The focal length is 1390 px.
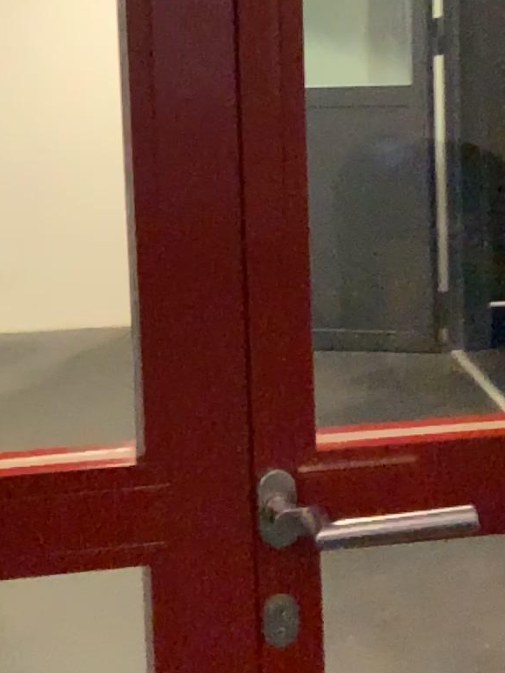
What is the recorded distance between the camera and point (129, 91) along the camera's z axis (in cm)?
113

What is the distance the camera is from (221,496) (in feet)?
4.02

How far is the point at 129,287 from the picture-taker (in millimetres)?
1157

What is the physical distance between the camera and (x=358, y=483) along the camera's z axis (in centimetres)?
125

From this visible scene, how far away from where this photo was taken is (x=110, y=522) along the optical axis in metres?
1.21

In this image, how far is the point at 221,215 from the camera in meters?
1.16

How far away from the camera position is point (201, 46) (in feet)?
3.68

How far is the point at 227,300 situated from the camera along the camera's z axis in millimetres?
1176
